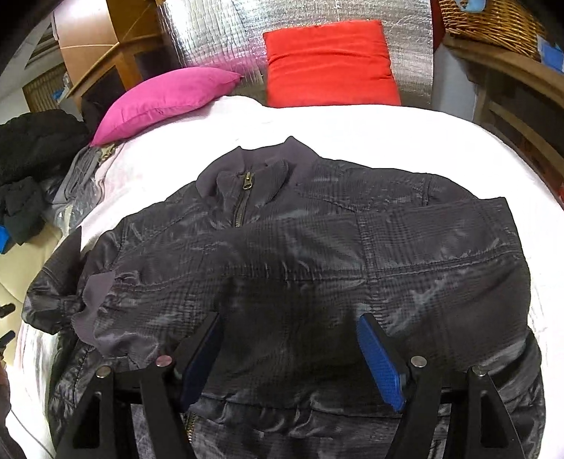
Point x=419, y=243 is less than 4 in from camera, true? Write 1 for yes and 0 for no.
0
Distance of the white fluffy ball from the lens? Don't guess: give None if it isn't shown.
None
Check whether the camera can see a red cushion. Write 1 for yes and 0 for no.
1
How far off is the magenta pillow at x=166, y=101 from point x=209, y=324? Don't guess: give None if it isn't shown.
19.8 in.
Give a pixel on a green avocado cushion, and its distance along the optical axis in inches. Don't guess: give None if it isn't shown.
None
